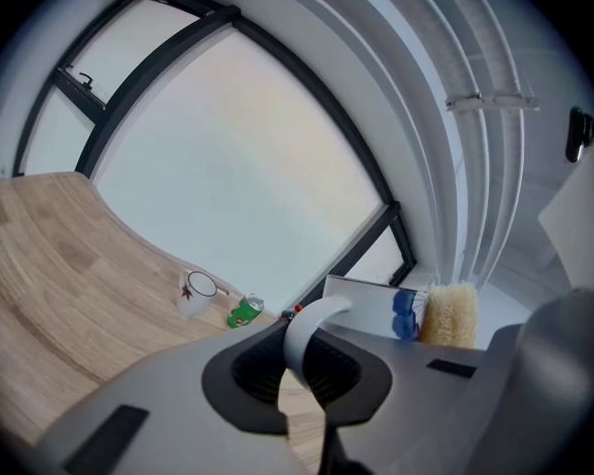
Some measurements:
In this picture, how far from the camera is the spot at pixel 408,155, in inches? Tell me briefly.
Depth: 26.6 inches.
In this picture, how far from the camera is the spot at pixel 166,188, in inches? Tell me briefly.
Depth: 23.1 inches.
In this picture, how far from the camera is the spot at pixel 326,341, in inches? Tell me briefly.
Depth: 3.0 inches.
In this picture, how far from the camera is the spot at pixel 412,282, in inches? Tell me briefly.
Depth: 53.4 inches.
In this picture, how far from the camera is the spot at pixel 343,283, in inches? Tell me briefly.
Depth: 4.1 inches.
